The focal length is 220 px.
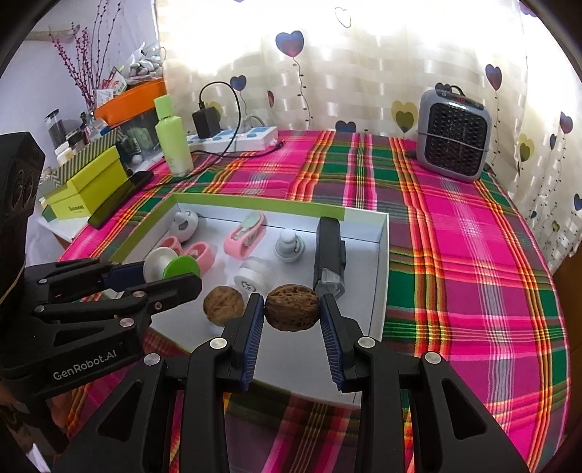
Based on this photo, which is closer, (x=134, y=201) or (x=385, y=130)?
(x=134, y=201)

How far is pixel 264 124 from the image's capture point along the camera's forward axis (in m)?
0.471

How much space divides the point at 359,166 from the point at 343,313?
231mm

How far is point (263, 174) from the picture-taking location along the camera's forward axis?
12.17 inches

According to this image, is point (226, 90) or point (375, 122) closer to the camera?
point (375, 122)

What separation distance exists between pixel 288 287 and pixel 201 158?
0.388 meters

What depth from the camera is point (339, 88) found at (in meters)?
0.380

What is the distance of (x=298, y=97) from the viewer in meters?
0.419

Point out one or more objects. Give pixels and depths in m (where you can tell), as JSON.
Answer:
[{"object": "green bottle", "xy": [172, 136], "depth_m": 0.306}, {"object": "grey heater", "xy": [452, 135], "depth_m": 0.223}, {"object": "brown walnut", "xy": [291, 307], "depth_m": 0.111}, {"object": "white power strip", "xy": [239, 140], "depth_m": 0.377}, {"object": "lime box", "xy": [83, 186]}, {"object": "plaid tablecloth", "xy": [472, 255], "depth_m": 0.169}]

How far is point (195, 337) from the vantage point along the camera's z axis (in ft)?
0.488

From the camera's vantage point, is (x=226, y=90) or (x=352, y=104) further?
(x=226, y=90)

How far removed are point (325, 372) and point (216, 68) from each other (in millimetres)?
635

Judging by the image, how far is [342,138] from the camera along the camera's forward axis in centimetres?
39.7

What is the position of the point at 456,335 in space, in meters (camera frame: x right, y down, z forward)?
(0.124, 0.068, 0.122)

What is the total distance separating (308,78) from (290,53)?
0.230ft

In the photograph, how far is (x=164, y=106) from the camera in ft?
0.893

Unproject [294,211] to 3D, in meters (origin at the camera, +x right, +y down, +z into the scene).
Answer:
(0.005, -0.029, 0.201)

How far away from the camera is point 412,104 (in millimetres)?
350
